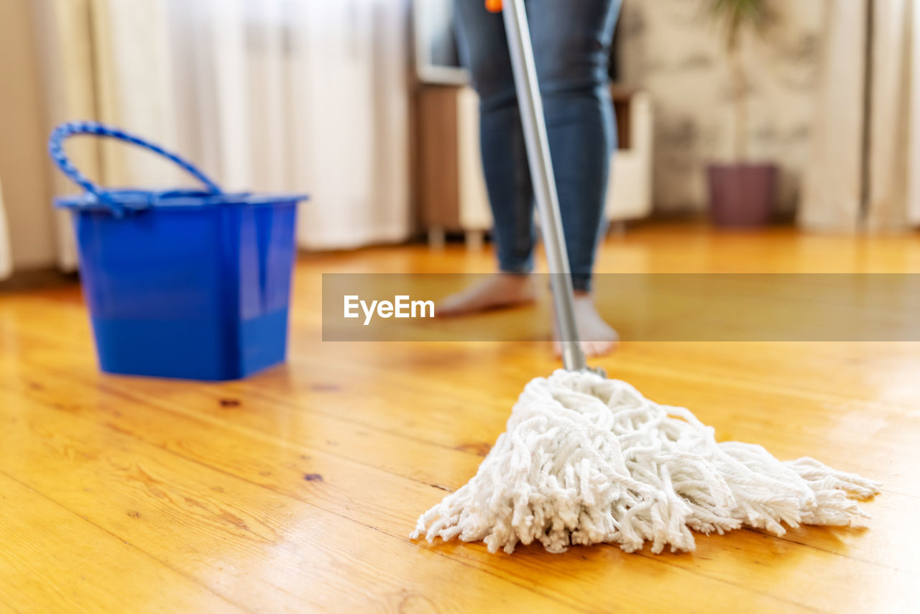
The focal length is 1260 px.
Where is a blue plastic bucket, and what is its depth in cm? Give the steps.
Position in the image: (181, 271)
Edge pixels: (49, 149), (284, 355)
Span in pixels = √((284 − 49)² + (355 − 149)²) = 313 px
Actual span ≈ 39.6 cm
Distance = focal length × actual span ÷ span in pixels = 1260 × 39.6 ÷ 313 = 159.4 cm
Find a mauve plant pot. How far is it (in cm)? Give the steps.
Position in the image: (742, 193)
Edge pixels: (709, 200), (775, 186)
Span in pixels = √((775 − 709)² + (200 − 186)²) = 67 px
Actual span ≈ 20.7 cm
Distance = focal length × actual span ÷ span in pixels = 1260 × 20.7 ÷ 67 = 389.3 cm
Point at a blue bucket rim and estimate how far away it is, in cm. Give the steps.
Position in the image: (172, 200)
Edge pixels: (54, 202), (308, 198)
Span in pixels = √((308 − 54)² + (202 − 198)²) = 254 px
Actual span ≈ 32.5 cm
Distance = focal length × actual span ÷ span in pixels = 1260 × 32.5 ÷ 254 = 161.2 cm
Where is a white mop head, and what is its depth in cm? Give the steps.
Position in the image: (629, 476)
Edge pixels: (430, 509), (876, 483)
Span in pixels = √((876 − 430)² + (509 − 483)²) = 447 px
Actual span ≈ 40.7 cm
Distance = focal length × actual span ÷ span in pixels = 1260 × 40.7 ÷ 447 = 114.7 cm
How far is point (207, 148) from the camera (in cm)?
270.4
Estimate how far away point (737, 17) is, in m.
3.75
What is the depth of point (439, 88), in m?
3.22
